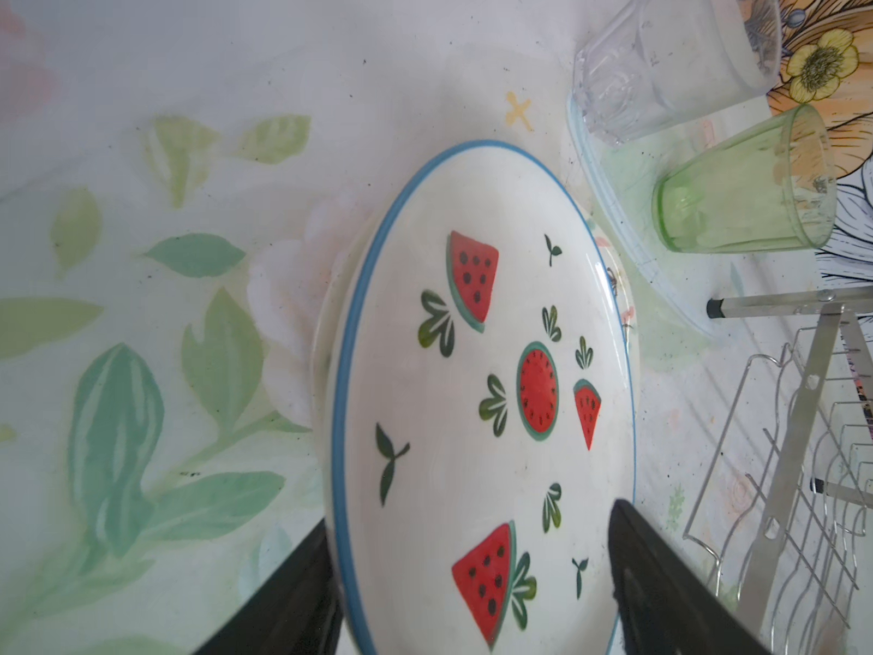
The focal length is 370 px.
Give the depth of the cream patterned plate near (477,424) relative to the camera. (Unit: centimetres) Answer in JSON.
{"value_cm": 13.5}

